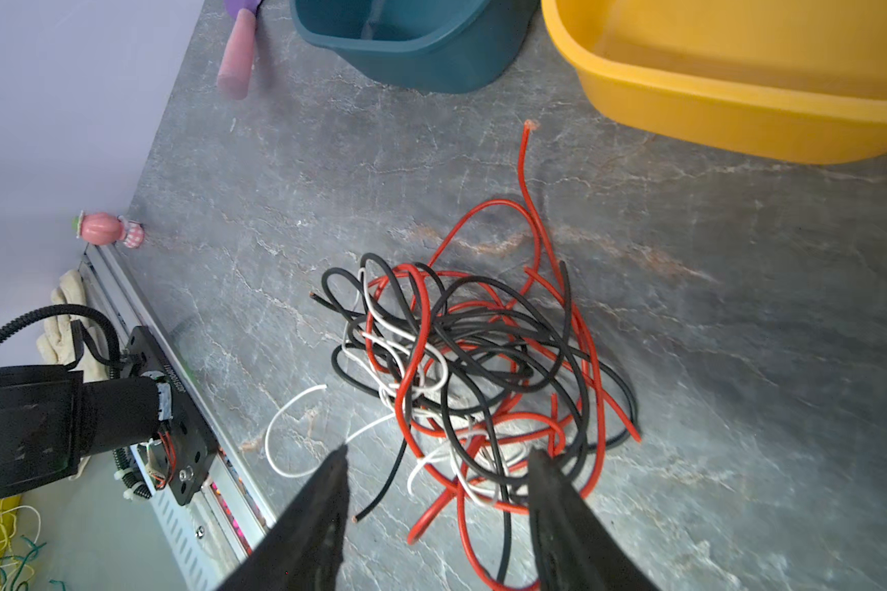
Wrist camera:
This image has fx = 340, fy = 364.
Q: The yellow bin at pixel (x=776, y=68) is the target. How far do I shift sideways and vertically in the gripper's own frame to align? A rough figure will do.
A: 158 millimetres to the right; 95 millimetres up
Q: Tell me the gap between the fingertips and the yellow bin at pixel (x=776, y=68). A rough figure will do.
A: 218 millimetres
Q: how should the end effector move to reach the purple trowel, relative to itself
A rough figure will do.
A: 195 millimetres to the left; 153 millimetres up; 373 millimetres forward
